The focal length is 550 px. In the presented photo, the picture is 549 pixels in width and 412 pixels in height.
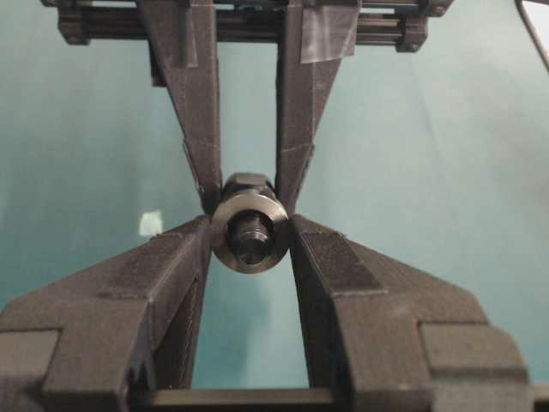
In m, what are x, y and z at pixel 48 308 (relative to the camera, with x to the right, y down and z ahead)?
(-0.031, 0.015, 0.079)

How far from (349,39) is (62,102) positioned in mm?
197

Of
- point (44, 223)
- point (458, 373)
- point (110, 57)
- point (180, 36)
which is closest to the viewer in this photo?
point (458, 373)

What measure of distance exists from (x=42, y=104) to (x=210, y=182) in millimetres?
164

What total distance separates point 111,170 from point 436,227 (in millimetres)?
164

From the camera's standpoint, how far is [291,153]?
14.2 centimetres

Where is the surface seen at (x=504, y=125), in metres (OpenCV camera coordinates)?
(0.150, -0.048, 0.339)

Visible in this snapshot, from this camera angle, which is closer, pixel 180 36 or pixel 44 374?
pixel 44 374

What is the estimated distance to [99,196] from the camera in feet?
0.827

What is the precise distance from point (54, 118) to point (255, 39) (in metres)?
0.161

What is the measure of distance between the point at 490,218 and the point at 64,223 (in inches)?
8.41

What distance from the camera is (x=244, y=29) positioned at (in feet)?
0.492

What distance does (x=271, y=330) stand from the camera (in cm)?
22.7

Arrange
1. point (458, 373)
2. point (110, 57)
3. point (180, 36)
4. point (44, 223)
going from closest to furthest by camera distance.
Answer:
point (458, 373) → point (180, 36) → point (44, 223) → point (110, 57)

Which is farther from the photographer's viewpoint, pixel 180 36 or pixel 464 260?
pixel 464 260

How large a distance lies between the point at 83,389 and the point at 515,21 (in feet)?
1.460

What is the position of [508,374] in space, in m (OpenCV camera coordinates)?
(0.030, 0.021, 0.066)

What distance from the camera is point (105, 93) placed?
0.292 metres

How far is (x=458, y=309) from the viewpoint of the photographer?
0.078 meters

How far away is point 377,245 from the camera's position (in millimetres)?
264

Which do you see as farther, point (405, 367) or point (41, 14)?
point (41, 14)

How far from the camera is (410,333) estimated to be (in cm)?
7.3

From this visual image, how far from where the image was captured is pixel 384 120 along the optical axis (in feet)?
1.052
